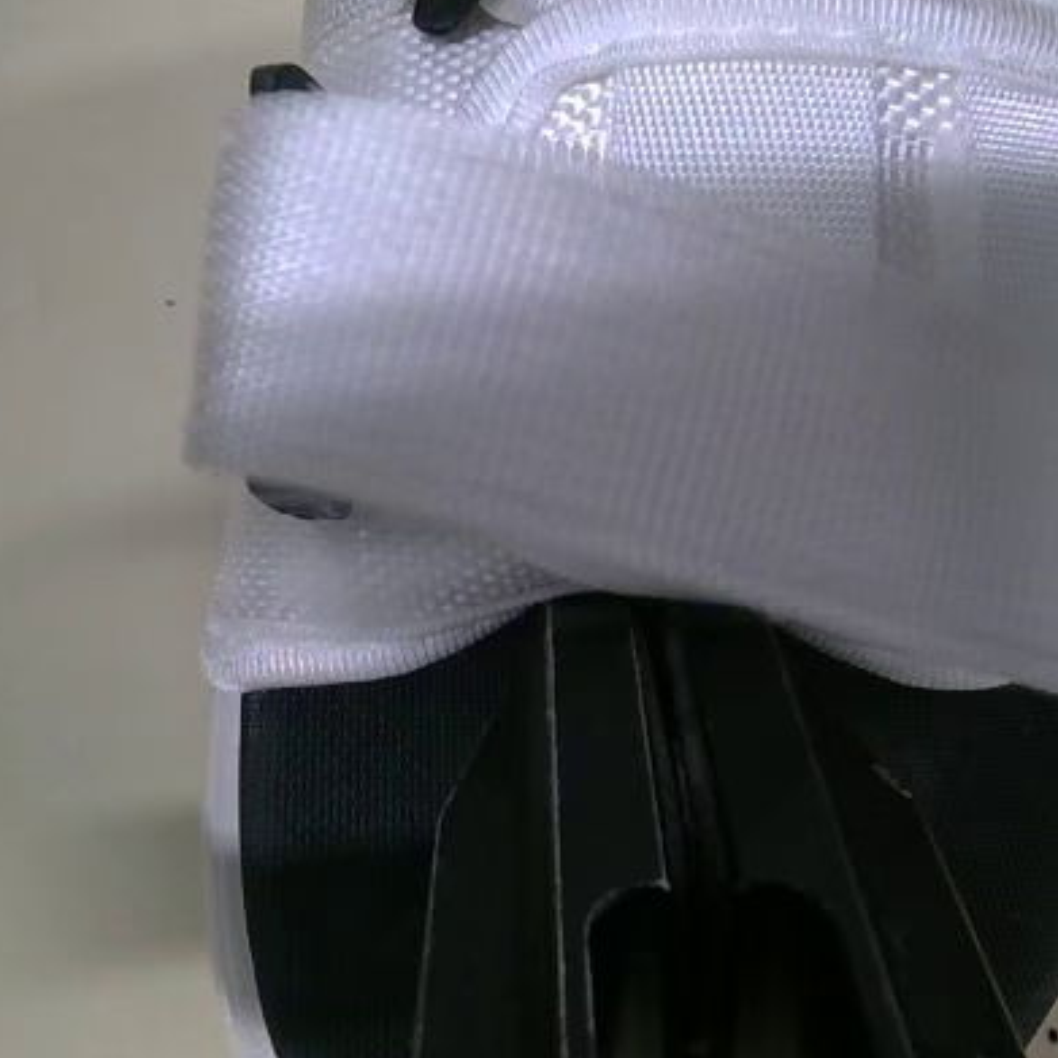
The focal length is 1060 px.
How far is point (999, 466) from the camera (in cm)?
6.8
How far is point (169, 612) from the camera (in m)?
0.11
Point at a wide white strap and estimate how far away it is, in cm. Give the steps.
Pixel: (602, 372)
Edges: (753, 603), (830, 246)
Size in the image = √((830 − 753)² + (603 − 246)²) = 365 px
True size ≈ 2.5 cm
Distance = focal length × true size ÷ size in the image = 1060 × 2.5 ÷ 365 = 7.3 cm
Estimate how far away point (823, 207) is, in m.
0.08
